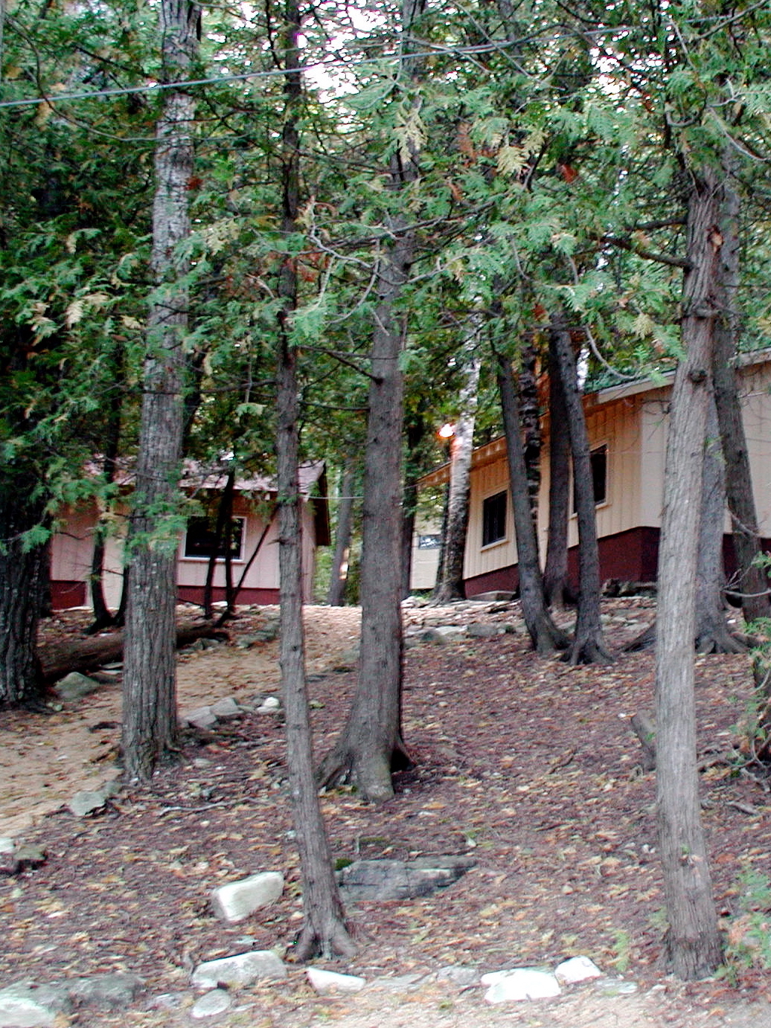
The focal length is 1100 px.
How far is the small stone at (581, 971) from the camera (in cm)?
581.6
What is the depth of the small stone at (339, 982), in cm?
598.4
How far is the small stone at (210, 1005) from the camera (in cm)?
584.8
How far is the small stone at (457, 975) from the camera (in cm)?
600.4
